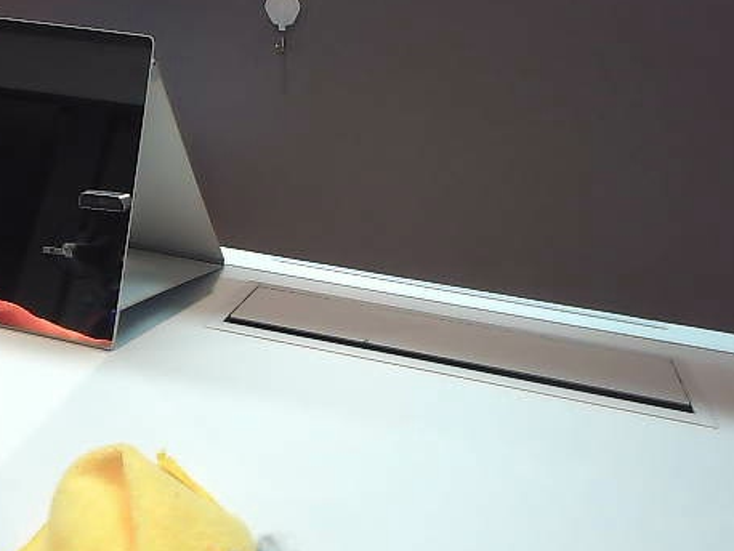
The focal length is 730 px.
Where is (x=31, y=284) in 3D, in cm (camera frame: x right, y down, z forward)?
(-25.5, 0.7, 53.9)

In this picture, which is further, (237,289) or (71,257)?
(237,289)

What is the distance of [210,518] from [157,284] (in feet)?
1.059

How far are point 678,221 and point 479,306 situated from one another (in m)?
0.182

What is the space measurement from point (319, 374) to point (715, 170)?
364 millimetres

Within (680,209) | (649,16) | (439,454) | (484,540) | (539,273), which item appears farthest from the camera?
(539,273)

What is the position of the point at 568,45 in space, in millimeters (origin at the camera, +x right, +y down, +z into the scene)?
(161, -185, 603)

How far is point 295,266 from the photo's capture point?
0.717 meters

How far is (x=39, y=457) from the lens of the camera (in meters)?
0.402

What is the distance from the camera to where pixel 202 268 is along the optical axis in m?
0.695

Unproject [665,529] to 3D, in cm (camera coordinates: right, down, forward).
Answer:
(16.5, 14.1, 41.5)

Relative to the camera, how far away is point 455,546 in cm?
37.7

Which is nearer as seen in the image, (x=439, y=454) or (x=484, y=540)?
(x=484, y=540)

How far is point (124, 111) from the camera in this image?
20.49 inches

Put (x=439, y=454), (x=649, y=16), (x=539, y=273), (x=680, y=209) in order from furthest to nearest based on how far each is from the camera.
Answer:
(x=539, y=273)
(x=680, y=209)
(x=649, y=16)
(x=439, y=454)

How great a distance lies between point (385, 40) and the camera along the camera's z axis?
2.055ft

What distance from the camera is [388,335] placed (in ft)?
2.018

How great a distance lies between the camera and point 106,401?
0.466 m

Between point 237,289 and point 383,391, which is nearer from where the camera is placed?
point 383,391

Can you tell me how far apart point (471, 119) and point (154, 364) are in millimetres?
336

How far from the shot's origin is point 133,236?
69.2 centimetres

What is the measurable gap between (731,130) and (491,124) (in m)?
0.186

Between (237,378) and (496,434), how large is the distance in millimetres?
182
